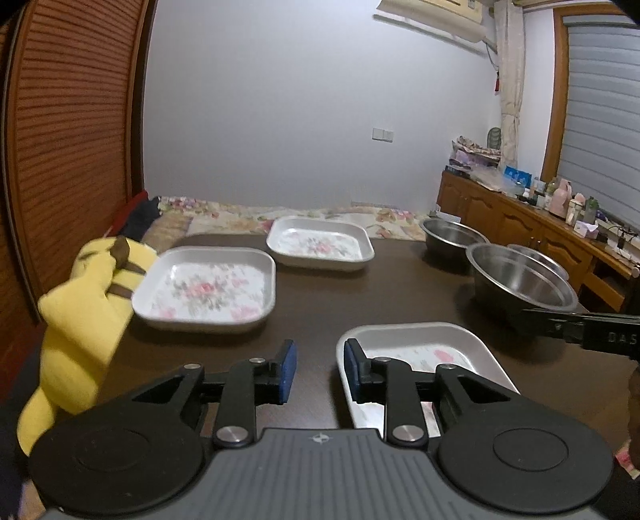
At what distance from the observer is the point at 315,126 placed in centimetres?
194.4

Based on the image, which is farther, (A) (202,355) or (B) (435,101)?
(B) (435,101)

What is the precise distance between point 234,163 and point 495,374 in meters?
2.129

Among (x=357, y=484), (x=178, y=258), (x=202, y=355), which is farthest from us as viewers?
(x=178, y=258)

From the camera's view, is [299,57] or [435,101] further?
[435,101]

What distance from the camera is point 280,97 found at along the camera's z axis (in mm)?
1800

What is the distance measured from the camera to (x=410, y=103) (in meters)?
1.917

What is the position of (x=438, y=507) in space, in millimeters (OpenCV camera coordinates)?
(20, 40, 37)

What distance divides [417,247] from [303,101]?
5.927 ft

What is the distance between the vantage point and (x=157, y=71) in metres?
1.516

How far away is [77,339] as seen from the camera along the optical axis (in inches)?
12.31

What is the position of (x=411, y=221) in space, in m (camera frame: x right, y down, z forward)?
(0.452, -0.284, 1.477)

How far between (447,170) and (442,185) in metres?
0.148

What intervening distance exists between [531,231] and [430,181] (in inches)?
43.69

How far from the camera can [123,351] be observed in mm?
224

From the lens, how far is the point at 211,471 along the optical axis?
4.6 cm

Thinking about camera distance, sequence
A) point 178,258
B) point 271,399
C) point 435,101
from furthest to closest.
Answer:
point 435,101 > point 178,258 > point 271,399

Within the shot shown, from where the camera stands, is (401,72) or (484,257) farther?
(401,72)

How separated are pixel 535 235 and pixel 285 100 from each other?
5.927ft

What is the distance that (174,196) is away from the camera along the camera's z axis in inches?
79.15

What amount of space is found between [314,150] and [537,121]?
1.700 metres

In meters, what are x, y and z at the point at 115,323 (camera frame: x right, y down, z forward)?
(-0.327, 0.074, 0.382)

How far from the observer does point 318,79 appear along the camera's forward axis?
1768 millimetres
